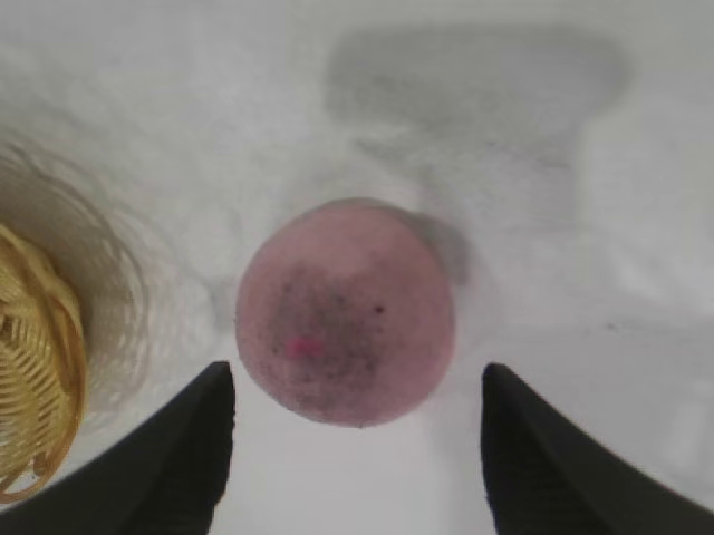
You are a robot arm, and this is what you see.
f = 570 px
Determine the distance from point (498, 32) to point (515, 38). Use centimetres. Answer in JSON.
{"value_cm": 0.5}

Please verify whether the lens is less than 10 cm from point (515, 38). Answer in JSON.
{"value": false}

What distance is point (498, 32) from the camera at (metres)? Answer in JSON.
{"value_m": 0.163}

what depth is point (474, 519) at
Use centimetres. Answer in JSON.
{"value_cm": 20.3}

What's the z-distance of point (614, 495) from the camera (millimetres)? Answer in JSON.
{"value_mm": 75}

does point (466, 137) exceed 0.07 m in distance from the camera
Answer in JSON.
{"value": true}

